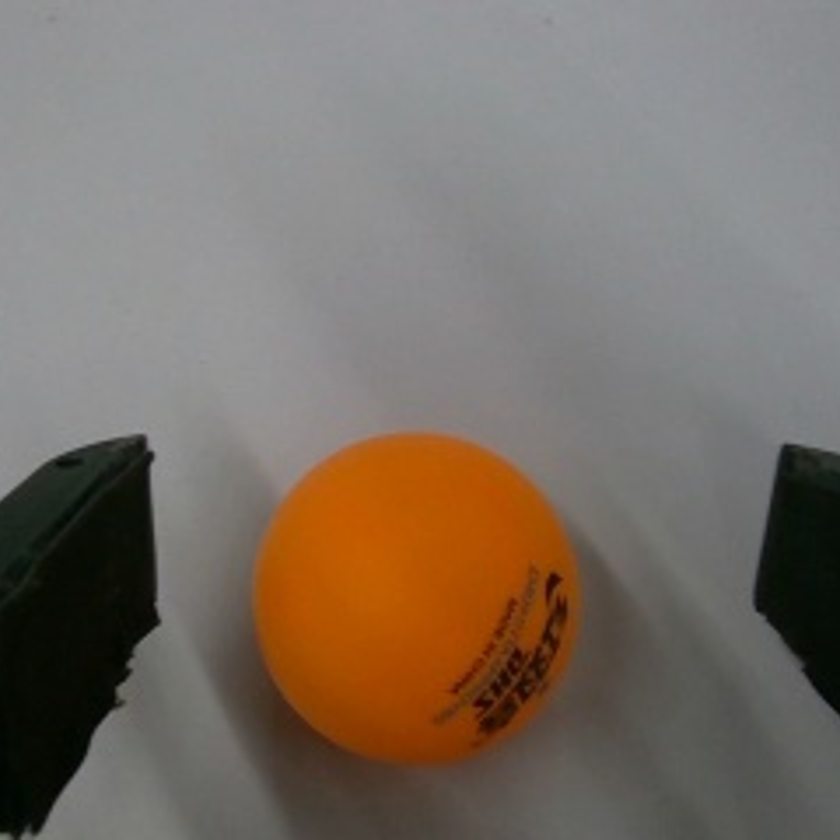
(1) Could you tell me whether the ball would fit into a gap 2 cm wide?
Solution: Nope
(2) distance camera the ball
I need it in centimetres. Reply in plain English.
Solution: About 7.8 cm from the camera.
